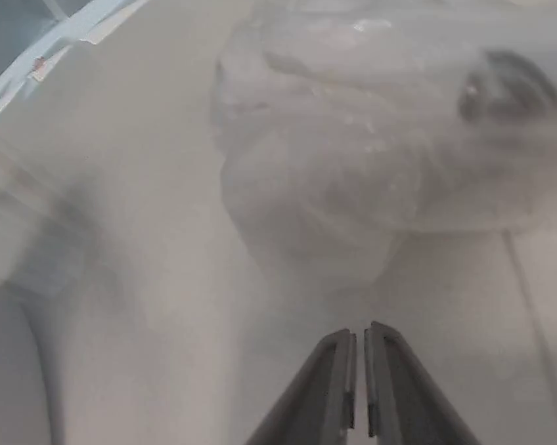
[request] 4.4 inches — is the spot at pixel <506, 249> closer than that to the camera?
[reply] Yes
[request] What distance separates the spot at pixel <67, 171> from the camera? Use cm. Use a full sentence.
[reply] The spot at pixel <67, 171> is at a depth of 22.0 centimetres.
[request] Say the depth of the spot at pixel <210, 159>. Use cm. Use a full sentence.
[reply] The distance between the lens and the spot at pixel <210, 159> is 16.0 centimetres.
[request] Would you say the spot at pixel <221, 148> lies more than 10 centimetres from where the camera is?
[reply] Yes
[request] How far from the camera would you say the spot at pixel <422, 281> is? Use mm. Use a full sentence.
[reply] From the lens, the spot at pixel <422, 281> is about 95 millimetres away.
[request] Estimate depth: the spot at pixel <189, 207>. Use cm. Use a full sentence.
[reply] From the lens, the spot at pixel <189, 207> is about 15.3 centimetres away.
